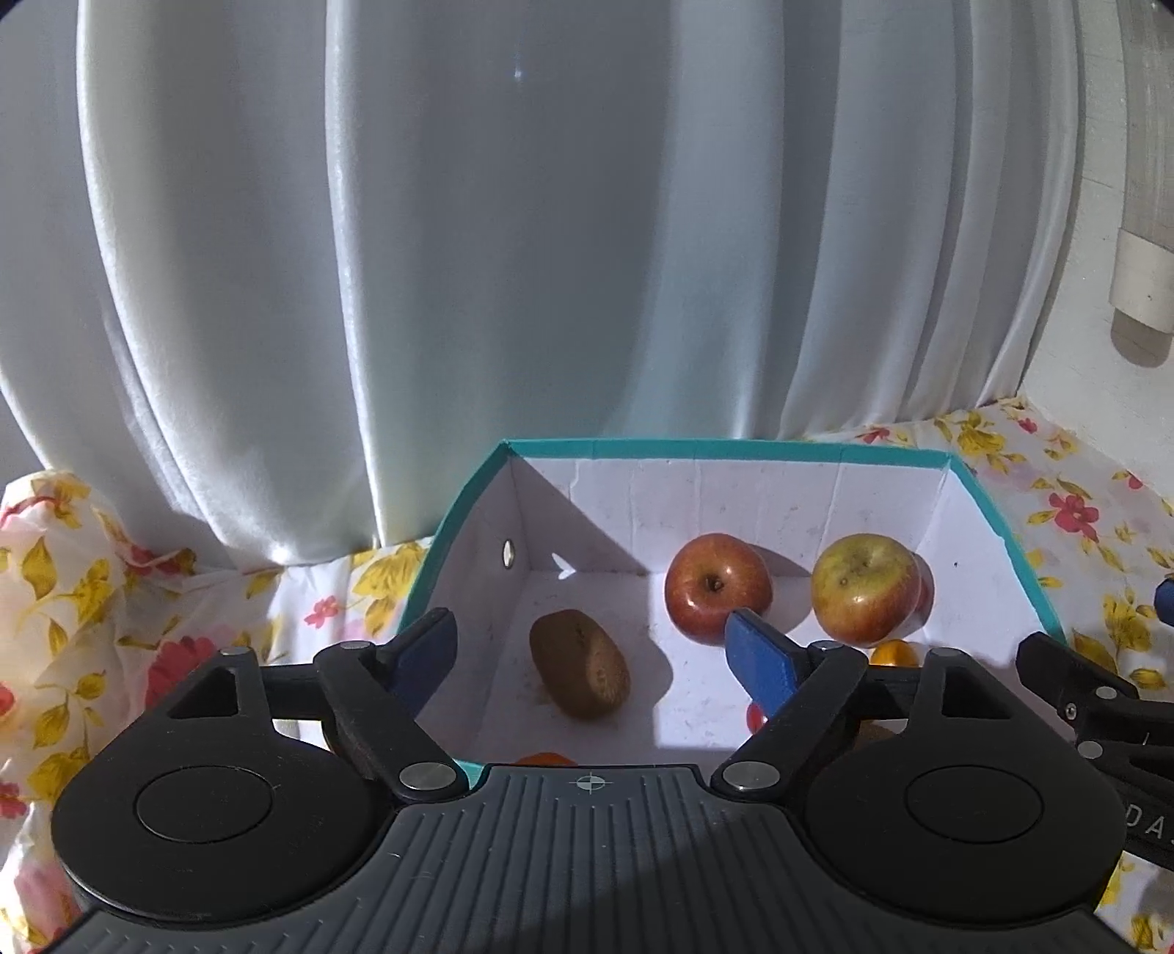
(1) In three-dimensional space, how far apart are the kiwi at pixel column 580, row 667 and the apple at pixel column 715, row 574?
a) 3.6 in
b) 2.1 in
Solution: a
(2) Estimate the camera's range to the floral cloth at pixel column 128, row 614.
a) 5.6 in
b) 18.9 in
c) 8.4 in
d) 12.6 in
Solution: d
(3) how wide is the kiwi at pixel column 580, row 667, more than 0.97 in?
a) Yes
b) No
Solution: a
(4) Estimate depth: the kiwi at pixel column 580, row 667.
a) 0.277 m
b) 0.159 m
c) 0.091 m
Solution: a
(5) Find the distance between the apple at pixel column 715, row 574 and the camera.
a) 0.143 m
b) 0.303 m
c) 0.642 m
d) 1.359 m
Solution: b
